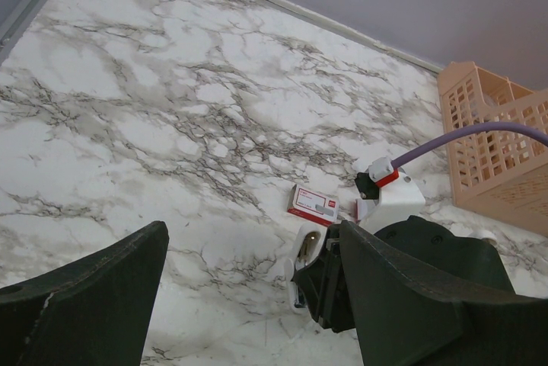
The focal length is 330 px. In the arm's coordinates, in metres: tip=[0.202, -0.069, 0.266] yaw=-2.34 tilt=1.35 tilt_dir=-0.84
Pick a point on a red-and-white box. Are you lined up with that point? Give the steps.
Red-and-white box: pixel (313, 206)
Spot straight below the gripper: (188, 302)
Error right in the picture ≈ 0.154 m
Error up in the picture ≈ 0.130 m
Picture right, in the arm's axes = (cos(yaw), sin(yaw)) = (cos(-2.34), sin(-2.34)) = (-0.696, -0.718)
Picture up, in the arm's axes = (-sin(yaw), cos(yaw)) = (0.718, -0.696)
Move = error right × picture right + error up × picture up = 0.154 × (-0.696, -0.718) + 0.130 × (0.718, -0.696) = (-0.014, -0.201) m
New position = tip + move = (0.202, -0.069) + (-0.014, -0.201) = (0.188, -0.270) m
Distance to move = √((-0.014)² + (-0.201)²) = 0.201 m
Lined up (within 0.02 m)? 0.201 ≥ 0.02, so no
